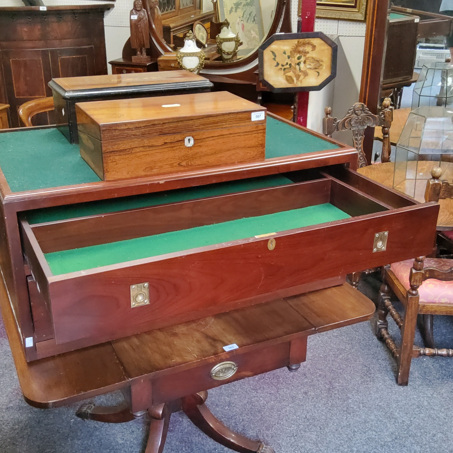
Camera distance of the rosewood writing box at 169,133 in m? Tell me briefly. -> From the viewpoint of this photo, the rosewood writing box at 169,133 is 1.80 metres away.
Camera distance of the point at 119,271 in m? Tell me briefly. -> From the viewpoint of this photo, the point at 119,271 is 1.60 metres away.
Camera distance of the point at 136,188 in m? Tell me briefly. -> From the viewpoint of this photo, the point at 136,188 is 1.78 metres away.
